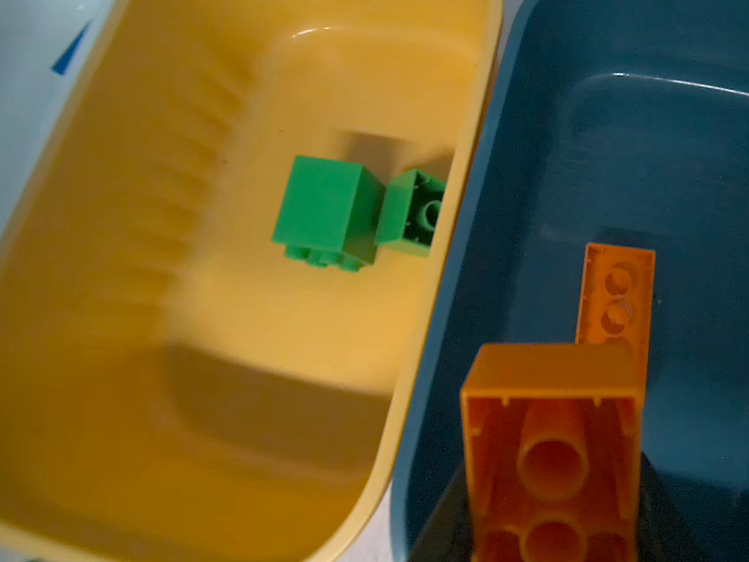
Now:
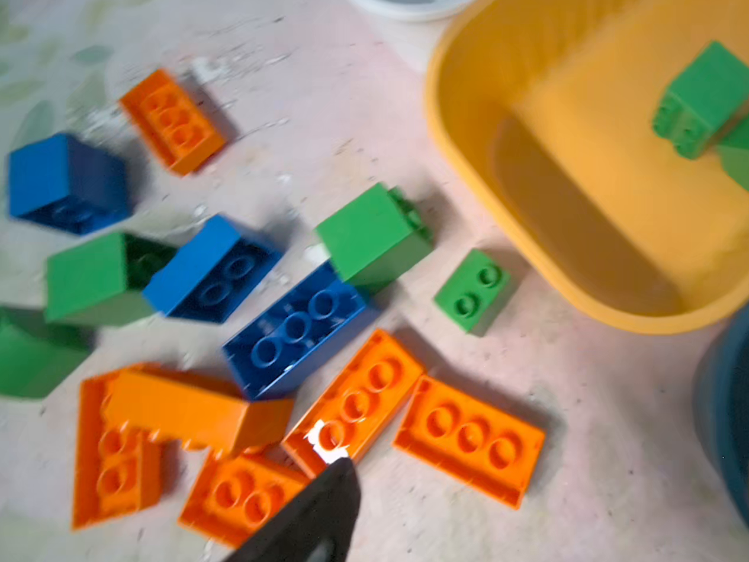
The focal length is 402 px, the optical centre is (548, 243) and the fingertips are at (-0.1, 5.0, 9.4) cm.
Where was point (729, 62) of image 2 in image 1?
[321, 175]
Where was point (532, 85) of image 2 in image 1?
[168, 304]
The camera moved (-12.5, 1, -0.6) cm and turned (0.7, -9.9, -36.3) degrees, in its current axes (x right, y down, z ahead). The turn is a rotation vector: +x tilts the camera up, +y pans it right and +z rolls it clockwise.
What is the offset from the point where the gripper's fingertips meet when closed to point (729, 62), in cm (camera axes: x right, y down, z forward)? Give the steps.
Same point in image 1: (321, 175)
Lens distortion: small
Corrected for the turn = (321, 175) rotated by (-0.7, 9.9, 36.3) degrees = (477, 91)
Parallax in x = 477 - 729 = -252 px
Pixels from centre = 477 - 548 = -71 px
Depth = (focal length · move right - pixels from centre · move ahead) / parallax = (402 · (-12.5) - (-71) · (-0.6)) / (-252) = (-5025 - 42.6) / (-252) = -5067.6 / (-252) = 20.1 cm
Right of the camera ≈ 9.1 cm
Down from the camera ≈ -8.5 cm
Offset = (right, down, depth) - fingertips = (9.1, -8.5, 20.1) - (-0.1, 5.0, 9.4) = (9.2, -13.5, 10.7) cm
Would closing now pinch that exact spot? no
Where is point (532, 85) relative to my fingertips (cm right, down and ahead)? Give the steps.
Same point in image 1: (168, 304)
Lens distortion: small
Corrected for the turn = (168, 304) rotated by (-0.7, 9.9, 36.3) degrees = (309, 114)
Parallax in x = 309 - 532 = -223 px
Pixels from centre = 309 - 548 = -239 px
Depth = (focal length · move right - pixels from centre · move ahead) / parallax = (402 · (-12.5) - (-239) · (-0.6)) / (-223) = (-5025 - 143.4) / (-223) = -5168.4 / (-223) = 23.2 cm
Right of the camera ≈ -0.9 cm
Down from the camera ≈ -8.5 cm
Offset = (right, down, depth) - fingertips = (-0.9, -8.5, 23.2) - (-0.1, 5.0, 9.4) = (-0.8, -13.5, 13.8) cm
Would closing now pinch that exact spot? no
